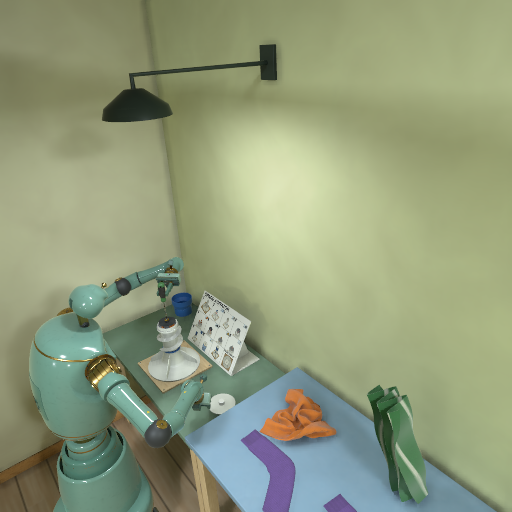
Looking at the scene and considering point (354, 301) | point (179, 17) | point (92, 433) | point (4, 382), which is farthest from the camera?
point (4, 382)

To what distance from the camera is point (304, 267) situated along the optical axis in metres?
1.825

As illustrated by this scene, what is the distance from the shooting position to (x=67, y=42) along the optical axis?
2.003 m

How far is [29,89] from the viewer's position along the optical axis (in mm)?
1968

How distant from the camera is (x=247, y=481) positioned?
1.548 metres

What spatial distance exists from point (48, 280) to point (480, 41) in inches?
85.62

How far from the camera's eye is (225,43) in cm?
176.9

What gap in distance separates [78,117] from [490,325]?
6.563 feet

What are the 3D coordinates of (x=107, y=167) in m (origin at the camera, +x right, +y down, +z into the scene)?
(-0.794, -0.473, 2.305)

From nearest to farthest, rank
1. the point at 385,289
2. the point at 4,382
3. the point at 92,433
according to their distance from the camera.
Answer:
the point at 385,289 → the point at 92,433 → the point at 4,382

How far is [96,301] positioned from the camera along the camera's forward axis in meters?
1.697

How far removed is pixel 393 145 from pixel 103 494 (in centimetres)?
187.9

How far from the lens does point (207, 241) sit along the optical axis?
2.440m

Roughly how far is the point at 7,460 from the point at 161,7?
2.594 metres

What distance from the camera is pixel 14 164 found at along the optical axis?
2.026m

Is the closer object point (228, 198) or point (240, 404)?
point (240, 404)

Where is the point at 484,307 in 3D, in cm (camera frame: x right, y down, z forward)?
(65.5, 14.8, 123.5)

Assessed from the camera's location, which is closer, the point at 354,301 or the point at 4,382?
the point at 354,301

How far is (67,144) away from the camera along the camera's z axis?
214.4 cm

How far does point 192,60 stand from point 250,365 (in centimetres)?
152.2

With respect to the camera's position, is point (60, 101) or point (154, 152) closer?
point (60, 101)

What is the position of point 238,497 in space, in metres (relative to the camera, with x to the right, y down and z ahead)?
(-0.061, 0.837, 1.495)

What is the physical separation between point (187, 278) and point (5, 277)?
1045 mm
